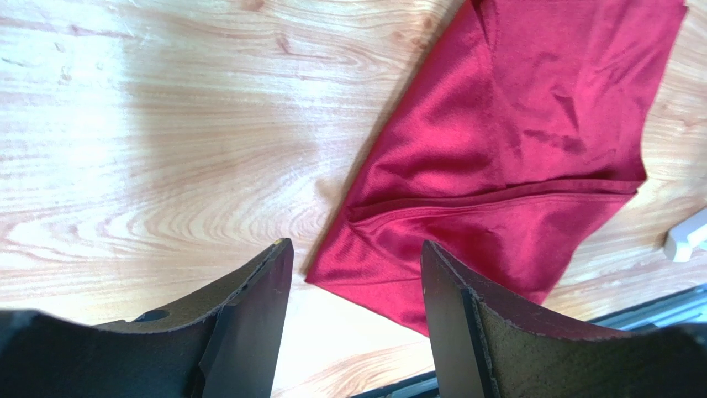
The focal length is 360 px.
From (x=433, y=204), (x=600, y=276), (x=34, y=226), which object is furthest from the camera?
(x=600, y=276)

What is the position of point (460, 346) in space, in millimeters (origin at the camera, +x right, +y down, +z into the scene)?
(26, 37, 91)

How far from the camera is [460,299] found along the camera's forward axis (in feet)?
0.30

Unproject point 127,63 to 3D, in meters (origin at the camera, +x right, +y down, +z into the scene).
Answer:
(-0.090, -0.055, 0.139)

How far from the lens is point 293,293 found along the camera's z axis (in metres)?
0.22

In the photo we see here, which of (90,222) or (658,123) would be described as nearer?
(90,222)

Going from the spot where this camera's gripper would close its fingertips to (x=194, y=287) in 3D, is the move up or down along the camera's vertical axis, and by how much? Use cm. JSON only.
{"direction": "down", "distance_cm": 2.6}

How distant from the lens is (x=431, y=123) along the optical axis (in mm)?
210

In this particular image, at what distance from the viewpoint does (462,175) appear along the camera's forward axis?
0.788 ft

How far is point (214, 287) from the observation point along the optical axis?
0.09 metres

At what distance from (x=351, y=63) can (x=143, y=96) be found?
94 mm

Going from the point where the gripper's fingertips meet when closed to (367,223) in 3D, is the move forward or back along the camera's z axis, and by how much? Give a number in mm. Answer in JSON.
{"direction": "forward", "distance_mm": 68}

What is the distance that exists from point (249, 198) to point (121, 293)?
0.08m

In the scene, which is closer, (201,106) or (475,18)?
(201,106)

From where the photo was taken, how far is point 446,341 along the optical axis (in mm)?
105

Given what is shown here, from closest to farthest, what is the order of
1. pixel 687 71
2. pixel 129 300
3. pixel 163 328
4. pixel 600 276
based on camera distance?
pixel 163 328, pixel 129 300, pixel 687 71, pixel 600 276

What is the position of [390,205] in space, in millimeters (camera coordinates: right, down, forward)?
(20, 2, 219)

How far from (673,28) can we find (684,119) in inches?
4.48

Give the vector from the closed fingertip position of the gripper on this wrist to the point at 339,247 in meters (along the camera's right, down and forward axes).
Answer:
(-0.011, 0.009, 0.069)

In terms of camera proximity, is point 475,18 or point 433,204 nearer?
point 475,18

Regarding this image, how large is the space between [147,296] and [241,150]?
0.294 ft

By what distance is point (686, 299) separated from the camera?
23.47 inches

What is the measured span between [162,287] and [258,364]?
0.11 meters

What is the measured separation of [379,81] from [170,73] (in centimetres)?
9.9

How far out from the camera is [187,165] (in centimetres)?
16.4

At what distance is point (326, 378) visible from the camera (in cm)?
27.1

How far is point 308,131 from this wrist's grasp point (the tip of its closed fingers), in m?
0.07
